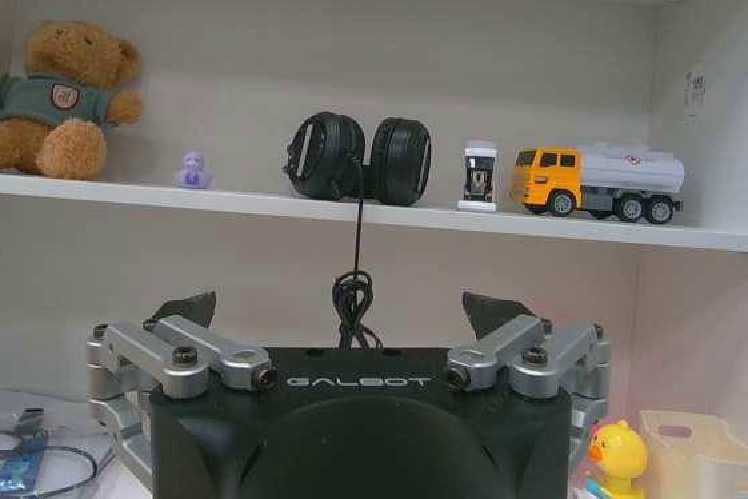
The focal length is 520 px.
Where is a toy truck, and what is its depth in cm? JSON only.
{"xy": [598, 183], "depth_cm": 64.5}
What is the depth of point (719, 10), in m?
0.666
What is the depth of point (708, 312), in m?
0.644
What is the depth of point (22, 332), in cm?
75.7
